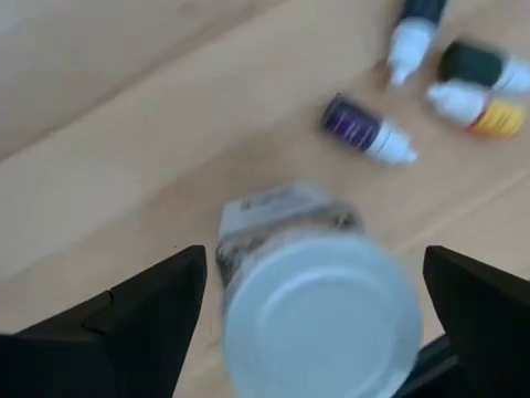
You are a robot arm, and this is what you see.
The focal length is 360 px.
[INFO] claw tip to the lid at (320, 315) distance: 3cm
